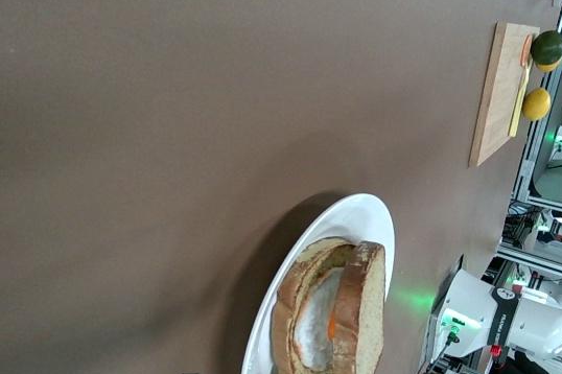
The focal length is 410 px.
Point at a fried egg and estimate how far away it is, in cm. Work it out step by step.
Pixel: (314, 345)
Opposite edges: (310, 367), (321, 278)
Span in the image = √((321 - 310)² + (367 - 278)²) = 90 px
Real span ≈ 7.6 cm
Depth = focal length × real span / span in the image = 410 × 7.6 / 90 = 34.6 cm
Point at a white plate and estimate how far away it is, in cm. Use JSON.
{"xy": [358, 217], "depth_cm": 35.7}
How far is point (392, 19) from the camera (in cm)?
35.4
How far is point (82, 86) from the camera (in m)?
0.158
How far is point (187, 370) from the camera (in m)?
0.258
